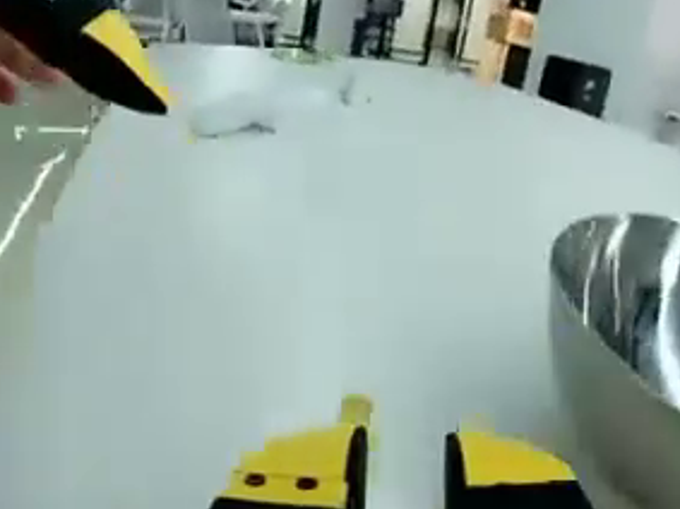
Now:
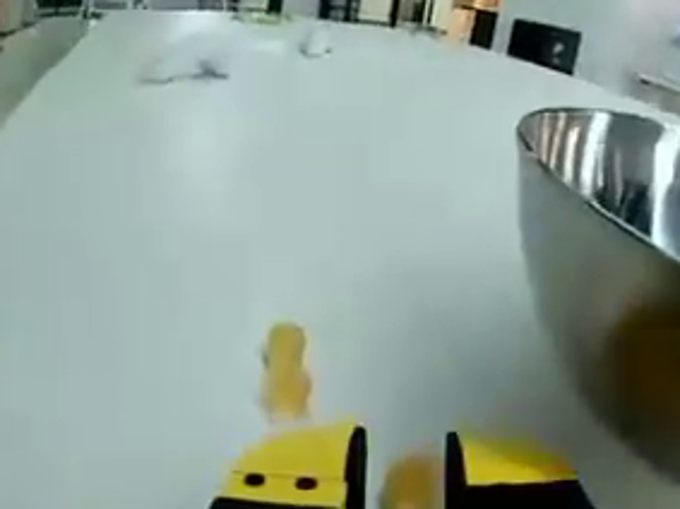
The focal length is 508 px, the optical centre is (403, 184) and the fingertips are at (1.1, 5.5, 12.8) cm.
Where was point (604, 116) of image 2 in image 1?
[625, 222]
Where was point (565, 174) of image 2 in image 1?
[586, 291]
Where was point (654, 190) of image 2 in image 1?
[662, 288]
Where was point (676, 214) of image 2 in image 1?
[679, 306]
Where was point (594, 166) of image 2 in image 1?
[612, 275]
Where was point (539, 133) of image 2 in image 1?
[569, 252]
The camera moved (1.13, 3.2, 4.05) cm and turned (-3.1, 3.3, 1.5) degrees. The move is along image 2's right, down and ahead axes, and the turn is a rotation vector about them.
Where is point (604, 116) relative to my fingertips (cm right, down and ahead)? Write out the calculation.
Match in image 1: (625, 222)
Lens distortion: too large to triangulate
Estimated depth: about 19.7 cm
Right of the camera: about 8.3 cm
Down from the camera: about -2.8 cm
From the fingertips = (right, down, depth) - fingertips = (8.3, -2.8, 19.7) - (1.1, 5.5, 12.8) = (7.2, -8.3, 6.9) cm
Between the fingers? no
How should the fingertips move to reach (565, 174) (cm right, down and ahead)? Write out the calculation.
Match in image 1: (586, 291)
Lens distortion: too large to triangulate
Estimated depth: about 17.8 cm
Right of the camera: about 5.9 cm
Down from the camera: about -0.4 cm
From the fingertips = (right, down, depth) - fingertips = (5.9, -0.4, 17.8) - (1.1, 5.5, 12.8) = (4.8, -5.9, 5.0) cm
Between the fingers? no
